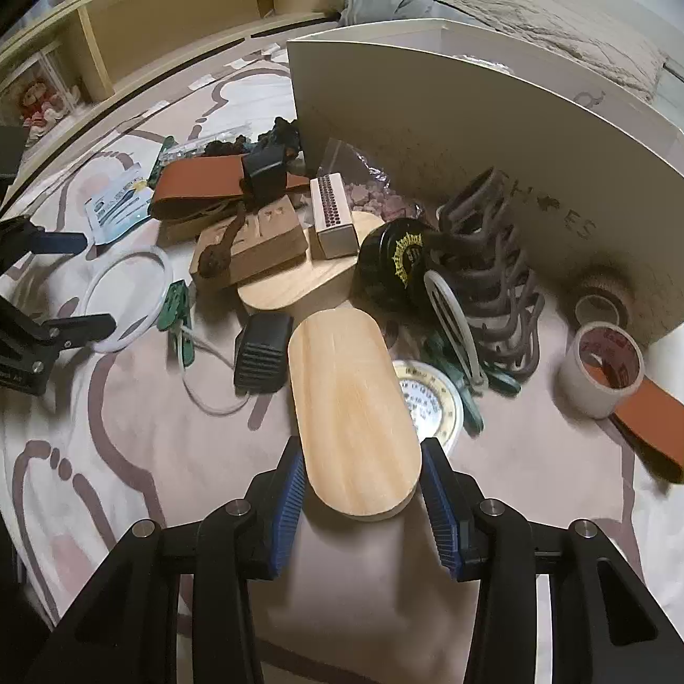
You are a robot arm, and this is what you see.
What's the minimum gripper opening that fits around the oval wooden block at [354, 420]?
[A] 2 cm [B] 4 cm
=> B
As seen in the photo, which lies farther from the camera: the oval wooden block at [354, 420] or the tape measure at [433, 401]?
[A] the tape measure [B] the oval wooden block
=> A
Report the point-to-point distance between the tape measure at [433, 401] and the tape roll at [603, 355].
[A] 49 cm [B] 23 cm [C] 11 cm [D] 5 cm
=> C
